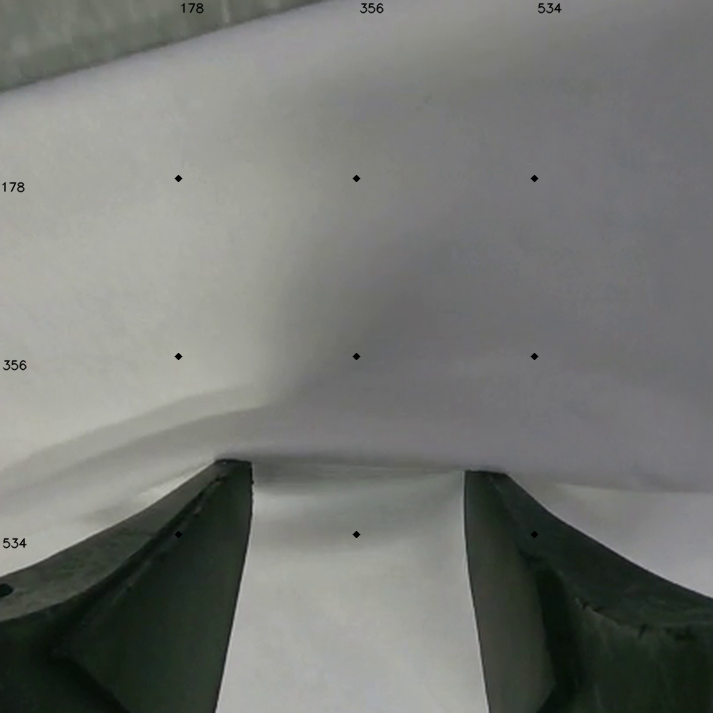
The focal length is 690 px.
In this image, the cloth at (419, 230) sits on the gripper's right.
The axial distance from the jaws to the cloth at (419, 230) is 0.024 metres.
